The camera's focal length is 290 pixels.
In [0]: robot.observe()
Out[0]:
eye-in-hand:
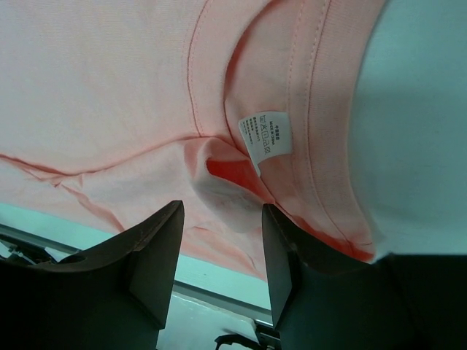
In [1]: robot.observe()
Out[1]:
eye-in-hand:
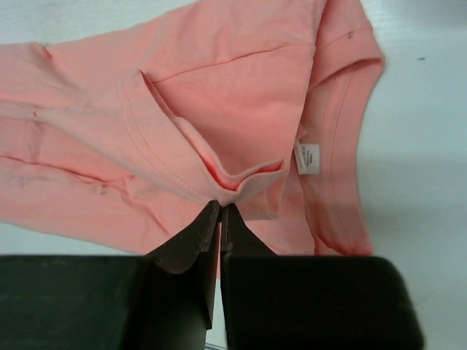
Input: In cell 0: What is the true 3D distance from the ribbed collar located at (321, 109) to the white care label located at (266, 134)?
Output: approx. 3.0 cm
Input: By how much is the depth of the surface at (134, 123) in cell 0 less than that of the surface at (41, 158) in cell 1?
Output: 17.1 cm
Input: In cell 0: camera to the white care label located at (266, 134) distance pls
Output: approx. 14.5 cm
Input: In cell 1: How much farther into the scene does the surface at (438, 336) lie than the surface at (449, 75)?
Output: approx. 4.9 cm
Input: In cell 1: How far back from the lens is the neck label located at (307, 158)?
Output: approx. 23.6 cm
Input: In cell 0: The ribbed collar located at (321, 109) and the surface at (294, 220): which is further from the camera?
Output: the surface at (294, 220)
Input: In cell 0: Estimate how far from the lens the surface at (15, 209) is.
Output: approx. 43.7 cm
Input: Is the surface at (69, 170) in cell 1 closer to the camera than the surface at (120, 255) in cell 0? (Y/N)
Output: N
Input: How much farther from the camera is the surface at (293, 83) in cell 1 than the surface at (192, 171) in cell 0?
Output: 5.0 cm
